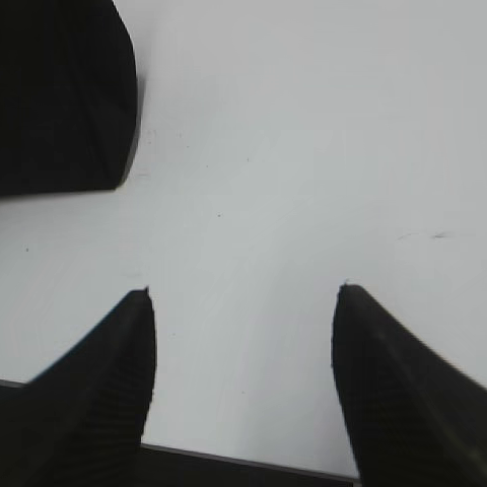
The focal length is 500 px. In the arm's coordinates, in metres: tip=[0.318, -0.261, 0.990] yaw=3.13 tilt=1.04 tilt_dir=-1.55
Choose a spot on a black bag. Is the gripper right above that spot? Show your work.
Black bag: pixel (46, 90)
Where the gripper would land: (255, 473)
Offset right in the picture ≈ -0.141 m
Offset up in the picture ≈ 0.232 m
Picture right, in the arm's axes = (cos(yaw), sin(yaw)) = (cos(3.13), sin(3.13)) = (-1.000, 0.012)
Picture up, in the arm's axes = (-sin(yaw), cos(yaw)) = (-0.012, -1.000)
Move = offset right · picture right + offset up · picture up = -0.141 · (-1.000, 0.012) + 0.232 · (-0.012, -1.000) = (0.138, -0.234) m
New position = tip + move = (0.318, -0.261) + (0.138, -0.234) = (0.456, -0.495) m
Distance to move = √(0.138² + (-0.234)²) = 0.272 m
Lined up (within 0.02 m)? 0.272 ≥ 0.02, so no
